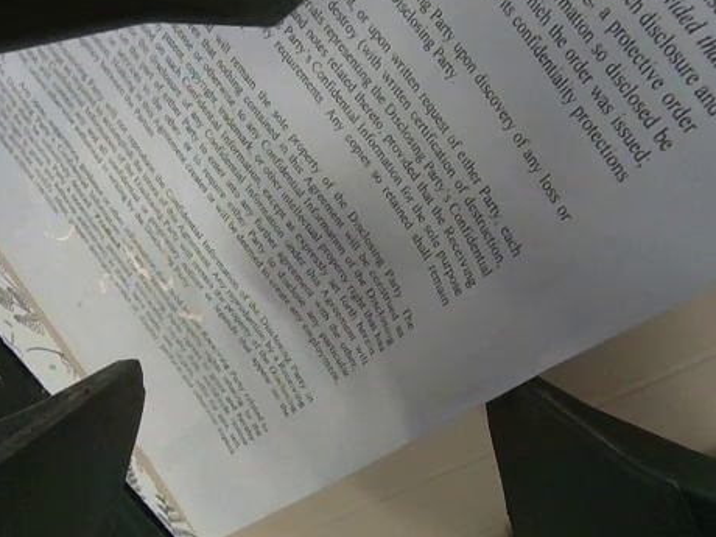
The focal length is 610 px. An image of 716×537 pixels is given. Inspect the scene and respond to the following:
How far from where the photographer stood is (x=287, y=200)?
0.564ft

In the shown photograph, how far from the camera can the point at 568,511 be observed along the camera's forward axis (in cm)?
10.0

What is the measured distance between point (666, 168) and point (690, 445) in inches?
2.58

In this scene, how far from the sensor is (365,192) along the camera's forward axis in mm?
159

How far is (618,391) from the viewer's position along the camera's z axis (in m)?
0.146

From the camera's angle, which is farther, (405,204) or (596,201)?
(405,204)

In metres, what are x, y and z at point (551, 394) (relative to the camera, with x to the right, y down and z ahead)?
(0.037, 0.024, 0.117)

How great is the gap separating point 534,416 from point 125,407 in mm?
85

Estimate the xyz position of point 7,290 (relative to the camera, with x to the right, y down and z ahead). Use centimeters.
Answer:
(-15.1, 0.9, 25.3)

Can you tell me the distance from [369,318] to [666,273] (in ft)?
0.242

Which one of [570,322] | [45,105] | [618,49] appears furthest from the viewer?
[45,105]

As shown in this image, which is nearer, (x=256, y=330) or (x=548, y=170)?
(x=548, y=170)

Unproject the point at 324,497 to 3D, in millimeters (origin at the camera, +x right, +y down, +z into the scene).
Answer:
(-11, 78, 204)

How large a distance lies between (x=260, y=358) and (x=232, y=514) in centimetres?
7.6

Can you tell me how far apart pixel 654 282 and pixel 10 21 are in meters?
0.129

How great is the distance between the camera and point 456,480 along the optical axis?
0.176 m

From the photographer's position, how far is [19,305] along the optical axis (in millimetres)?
252

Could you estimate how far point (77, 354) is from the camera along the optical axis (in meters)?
0.243

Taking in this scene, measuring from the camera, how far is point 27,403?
0.909ft

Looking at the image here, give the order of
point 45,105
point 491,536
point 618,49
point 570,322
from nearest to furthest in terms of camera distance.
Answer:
point 618,49
point 570,322
point 491,536
point 45,105

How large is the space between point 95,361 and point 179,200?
0.300ft

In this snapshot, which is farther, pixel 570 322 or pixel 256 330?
pixel 256 330

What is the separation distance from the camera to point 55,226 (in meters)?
0.224
